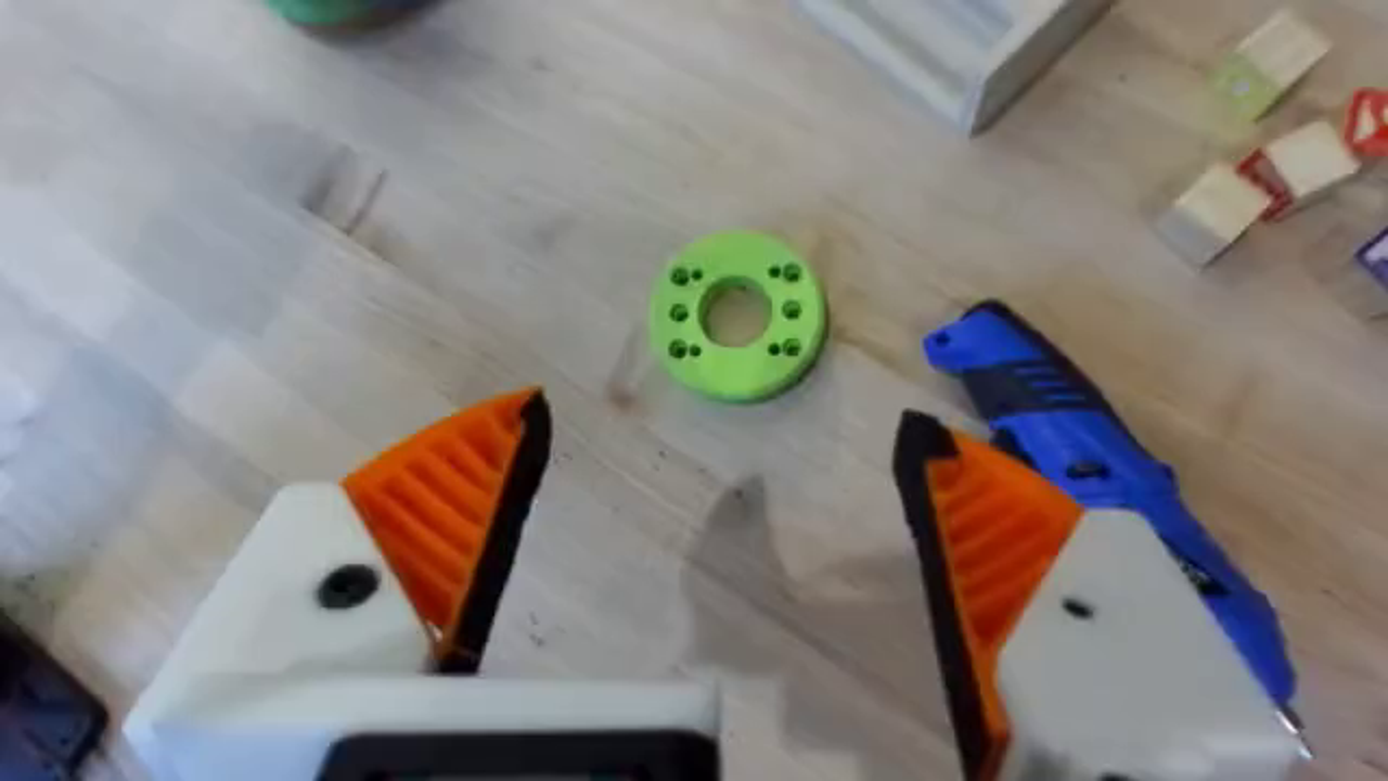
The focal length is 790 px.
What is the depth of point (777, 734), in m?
0.376
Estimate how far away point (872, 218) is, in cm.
41.6
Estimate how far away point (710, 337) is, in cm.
41.4
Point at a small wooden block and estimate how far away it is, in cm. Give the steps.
Location: (1222, 205)
Edges: (1189, 190), (1237, 238)
Size in the image = √((1237 − 1189)² + (238 − 190)²) = 68 px
Physical size ≈ 2.9 cm
Depth = focal length × physical size / size in the image = 790 × 2.9 / 68 = 33.7 cm
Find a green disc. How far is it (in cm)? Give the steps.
Location: (740, 259)
Edges: (649, 316), (825, 316)
Size in the image = 825 − 649 = 176 px
Physical size ≈ 8.9 cm
Depth = focal length × physical size / size in the image = 790 × 8.9 / 176 = 39.9 cm
